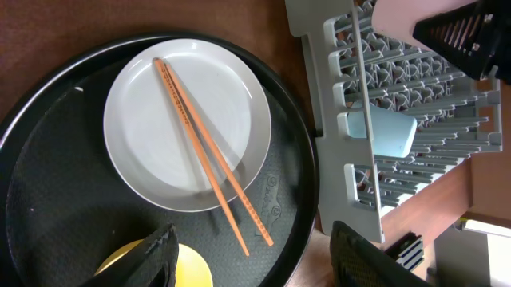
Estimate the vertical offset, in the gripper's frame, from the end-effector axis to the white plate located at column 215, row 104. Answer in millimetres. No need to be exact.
Down: 21 millimeters.
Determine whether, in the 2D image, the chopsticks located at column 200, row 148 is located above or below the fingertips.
Above.
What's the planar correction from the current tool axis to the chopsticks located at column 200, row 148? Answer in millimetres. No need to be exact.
Left: 62 millimeters and down: 60 millimeters.
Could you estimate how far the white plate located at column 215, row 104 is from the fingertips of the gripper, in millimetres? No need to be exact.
Roughly 236 millimeters.
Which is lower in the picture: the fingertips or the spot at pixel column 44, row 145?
The fingertips.
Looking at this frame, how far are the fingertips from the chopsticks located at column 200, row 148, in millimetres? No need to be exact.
Roughly 206 millimeters.
